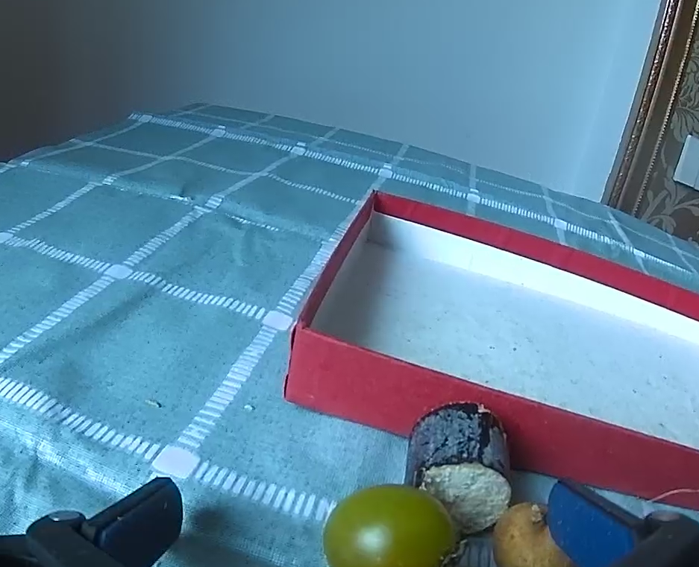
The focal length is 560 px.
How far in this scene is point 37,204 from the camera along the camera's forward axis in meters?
0.333

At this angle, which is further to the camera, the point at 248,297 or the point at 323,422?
the point at 248,297

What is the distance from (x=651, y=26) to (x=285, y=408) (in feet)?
2.932

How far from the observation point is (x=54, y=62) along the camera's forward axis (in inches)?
31.21

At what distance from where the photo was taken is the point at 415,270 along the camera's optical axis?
33.7cm

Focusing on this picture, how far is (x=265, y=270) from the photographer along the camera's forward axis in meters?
0.308

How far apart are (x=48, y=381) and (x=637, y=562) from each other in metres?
0.200

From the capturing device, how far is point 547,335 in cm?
30.0

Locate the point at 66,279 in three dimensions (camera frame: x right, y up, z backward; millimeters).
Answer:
(-143, 5, -257)

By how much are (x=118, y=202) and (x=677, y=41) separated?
868mm

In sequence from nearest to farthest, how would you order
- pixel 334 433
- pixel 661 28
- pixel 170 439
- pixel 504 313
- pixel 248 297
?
pixel 170 439 → pixel 334 433 → pixel 248 297 → pixel 504 313 → pixel 661 28

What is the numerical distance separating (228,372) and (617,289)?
26.6 centimetres

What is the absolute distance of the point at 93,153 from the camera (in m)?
0.446

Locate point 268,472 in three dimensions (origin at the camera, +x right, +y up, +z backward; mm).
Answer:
(-28, -62, -177)

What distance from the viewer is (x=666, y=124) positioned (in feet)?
2.665

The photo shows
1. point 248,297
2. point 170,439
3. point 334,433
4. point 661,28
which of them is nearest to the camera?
point 170,439

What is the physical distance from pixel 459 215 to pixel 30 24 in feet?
2.735

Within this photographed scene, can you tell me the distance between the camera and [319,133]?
2.165 ft

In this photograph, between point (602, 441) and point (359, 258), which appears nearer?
point (602, 441)

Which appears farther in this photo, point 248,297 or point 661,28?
point 661,28

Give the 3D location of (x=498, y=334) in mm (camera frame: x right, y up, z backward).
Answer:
(80, -26, -289)

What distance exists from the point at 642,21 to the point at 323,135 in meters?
0.596

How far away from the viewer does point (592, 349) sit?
299mm
